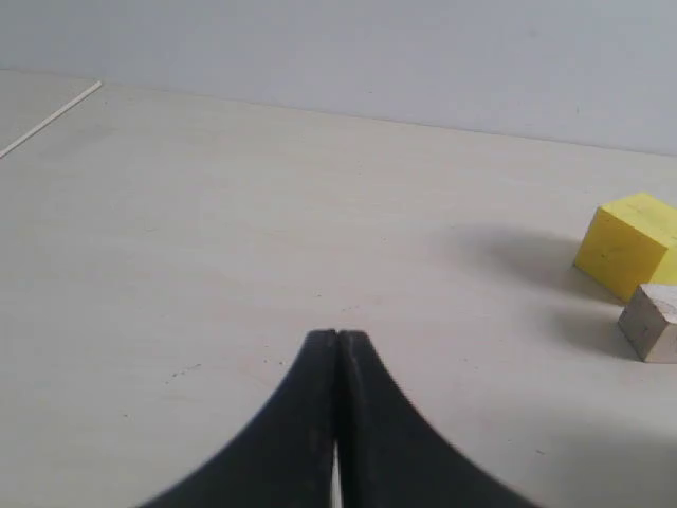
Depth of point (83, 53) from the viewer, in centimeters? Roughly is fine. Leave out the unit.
66

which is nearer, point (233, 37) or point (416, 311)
point (416, 311)

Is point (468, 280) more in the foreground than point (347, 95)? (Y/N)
Y.

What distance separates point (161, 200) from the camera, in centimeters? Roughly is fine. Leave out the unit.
47

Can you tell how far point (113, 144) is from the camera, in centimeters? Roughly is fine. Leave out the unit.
55

